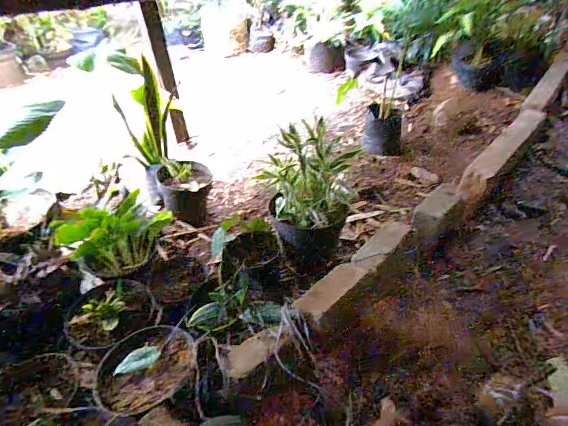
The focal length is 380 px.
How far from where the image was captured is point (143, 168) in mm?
1286

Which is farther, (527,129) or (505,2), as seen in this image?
(505,2)

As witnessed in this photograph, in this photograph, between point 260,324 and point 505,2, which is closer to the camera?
point 260,324

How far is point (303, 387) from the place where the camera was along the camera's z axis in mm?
725

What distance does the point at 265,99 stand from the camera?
236.1 cm

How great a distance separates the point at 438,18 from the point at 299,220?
1.646 m

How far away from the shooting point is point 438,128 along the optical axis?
1707 millimetres

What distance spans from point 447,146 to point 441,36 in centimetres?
71.0

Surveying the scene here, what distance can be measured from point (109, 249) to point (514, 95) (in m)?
2.029

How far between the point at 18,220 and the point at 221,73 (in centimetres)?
196.0

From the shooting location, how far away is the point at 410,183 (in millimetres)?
1402

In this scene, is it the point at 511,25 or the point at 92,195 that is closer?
the point at 92,195

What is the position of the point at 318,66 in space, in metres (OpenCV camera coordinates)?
(0.215, -0.917, 2.389)

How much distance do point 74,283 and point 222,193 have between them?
626 mm

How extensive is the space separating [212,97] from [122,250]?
1715 millimetres

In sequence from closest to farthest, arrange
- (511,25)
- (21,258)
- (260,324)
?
(260,324), (21,258), (511,25)

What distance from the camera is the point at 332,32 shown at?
232.5 cm

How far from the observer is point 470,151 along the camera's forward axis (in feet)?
5.464

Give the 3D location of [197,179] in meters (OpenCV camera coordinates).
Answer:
(-0.278, -0.106, 1.225)

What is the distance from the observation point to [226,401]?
664 mm

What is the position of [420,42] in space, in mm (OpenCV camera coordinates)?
(754, -945, 2110)

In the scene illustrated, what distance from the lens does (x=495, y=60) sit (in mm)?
2015

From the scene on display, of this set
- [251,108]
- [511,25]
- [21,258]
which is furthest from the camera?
[251,108]
